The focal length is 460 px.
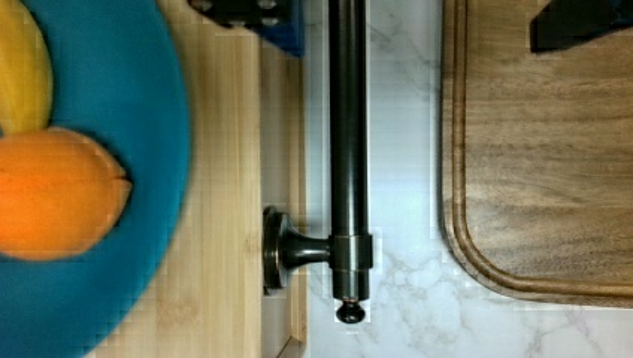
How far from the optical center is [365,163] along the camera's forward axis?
260 mm

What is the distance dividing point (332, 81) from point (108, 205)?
13.4 centimetres

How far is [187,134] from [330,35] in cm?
10.8

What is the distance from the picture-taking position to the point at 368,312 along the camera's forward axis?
34.2 centimetres

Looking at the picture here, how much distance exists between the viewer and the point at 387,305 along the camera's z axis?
1.115ft

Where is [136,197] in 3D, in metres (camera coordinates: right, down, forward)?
(-0.089, 0.011, 0.220)

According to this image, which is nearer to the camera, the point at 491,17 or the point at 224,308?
the point at 224,308

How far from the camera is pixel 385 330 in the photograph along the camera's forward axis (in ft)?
1.114

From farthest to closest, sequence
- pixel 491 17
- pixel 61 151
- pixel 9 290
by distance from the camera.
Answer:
pixel 491 17, pixel 9 290, pixel 61 151

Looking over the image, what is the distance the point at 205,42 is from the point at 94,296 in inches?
5.23

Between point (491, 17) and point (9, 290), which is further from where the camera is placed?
point (491, 17)

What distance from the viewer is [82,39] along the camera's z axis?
22.5cm

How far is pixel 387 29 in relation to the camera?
34.6 centimetres

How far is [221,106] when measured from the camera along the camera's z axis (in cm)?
22.4

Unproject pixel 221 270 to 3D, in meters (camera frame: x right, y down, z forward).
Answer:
(-0.049, 0.047, 0.222)

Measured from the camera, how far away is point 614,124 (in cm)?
30.6

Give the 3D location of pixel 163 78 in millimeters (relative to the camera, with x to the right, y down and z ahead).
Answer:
(-72, -43, 209)

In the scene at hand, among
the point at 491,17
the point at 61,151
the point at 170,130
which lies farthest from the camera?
the point at 491,17

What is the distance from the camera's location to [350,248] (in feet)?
0.827

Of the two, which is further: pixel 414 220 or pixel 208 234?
pixel 414 220

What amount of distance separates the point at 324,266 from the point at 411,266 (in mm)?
64

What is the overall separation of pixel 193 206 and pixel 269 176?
5.8 centimetres

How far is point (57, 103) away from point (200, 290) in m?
0.117
